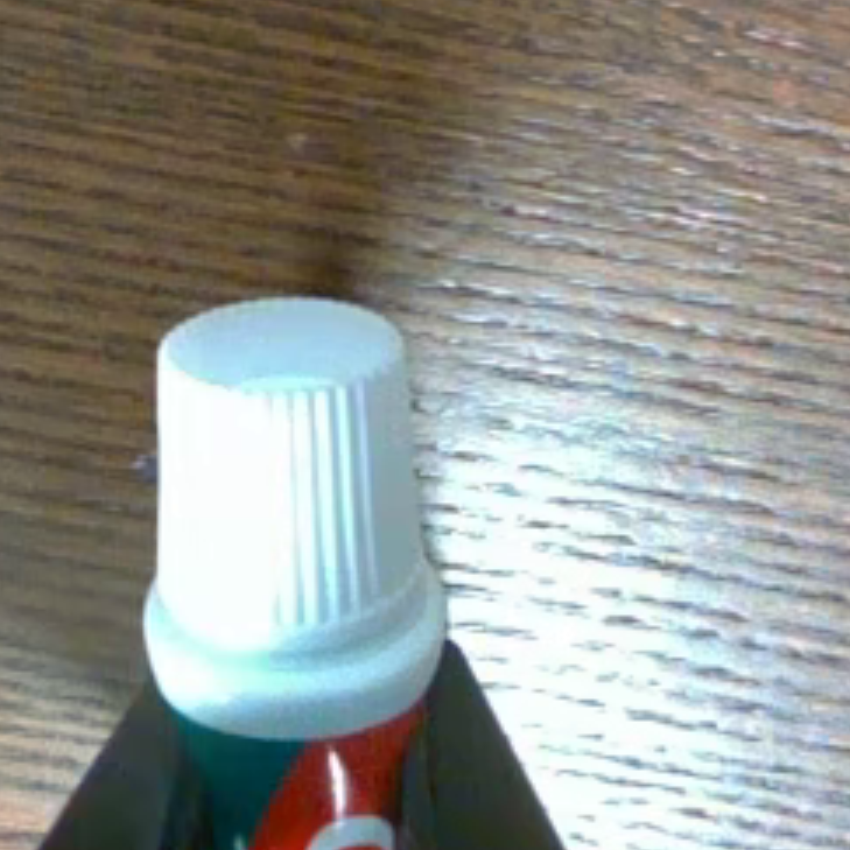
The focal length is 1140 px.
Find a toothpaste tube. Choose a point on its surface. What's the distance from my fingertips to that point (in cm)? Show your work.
Where the fingertips would meet: at (256, 714), depth ≈ 9.5 cm
Toothpaste tube: at (295, 610), depth ≈ 7.0 cm
Forward = object depth − fingertip depth = 7.0 − 9.5 = -2.5 cm
Right of the fingertips ≈ 0.2 cm
Down from the fingertips ≈ -1.5 cm
Distance = √(forward² + right² + down²) = √((-2.5)² + 0.2² + (-1.5)²) = 2.9 cm
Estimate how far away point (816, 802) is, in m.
0.105
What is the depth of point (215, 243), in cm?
8.3
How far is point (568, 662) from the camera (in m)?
0.098
